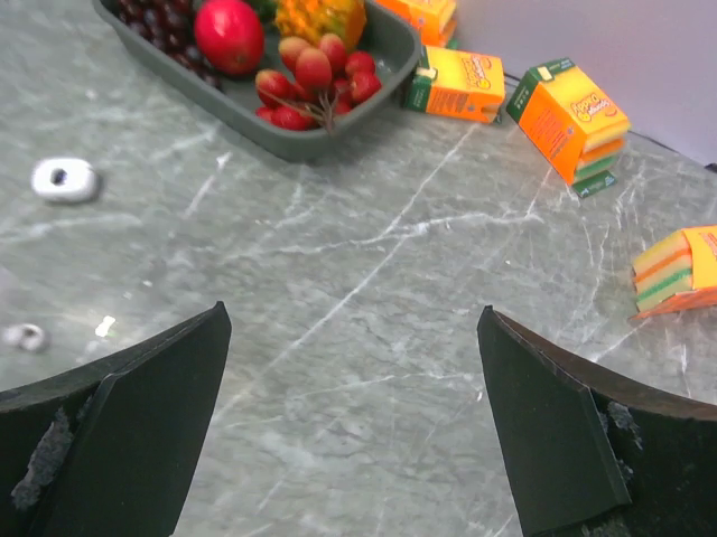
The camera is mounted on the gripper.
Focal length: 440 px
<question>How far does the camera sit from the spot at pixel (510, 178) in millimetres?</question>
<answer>540mm.</answer>
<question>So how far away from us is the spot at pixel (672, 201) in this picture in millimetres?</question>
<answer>564mm.</answer>
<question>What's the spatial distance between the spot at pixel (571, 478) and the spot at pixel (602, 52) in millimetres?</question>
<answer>633mm.</answer>
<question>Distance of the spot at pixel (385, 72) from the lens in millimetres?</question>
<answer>552mm.</answer>
